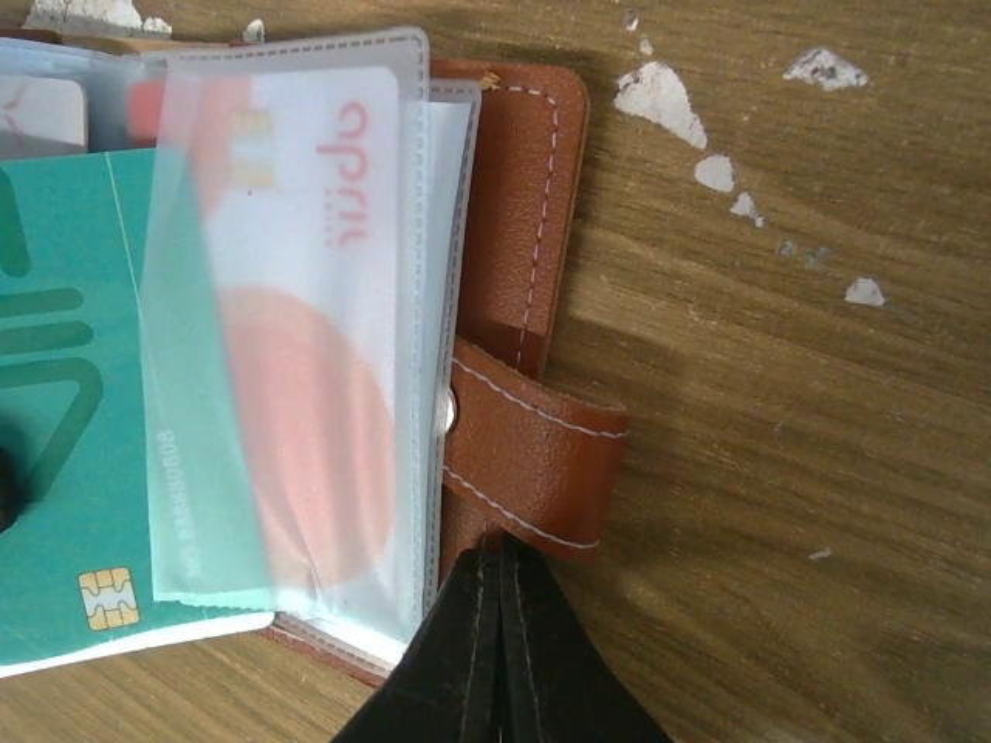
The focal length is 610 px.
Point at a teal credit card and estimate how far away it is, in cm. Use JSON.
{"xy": [78, 602], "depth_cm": 10.5}
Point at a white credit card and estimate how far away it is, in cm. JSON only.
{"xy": [42, 109], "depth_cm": 10.3}
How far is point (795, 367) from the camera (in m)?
0.077
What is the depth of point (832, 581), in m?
0.080
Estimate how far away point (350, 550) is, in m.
0.094
